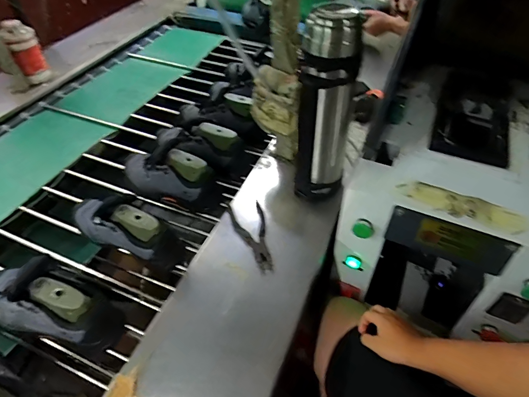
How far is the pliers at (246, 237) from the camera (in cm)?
75.1
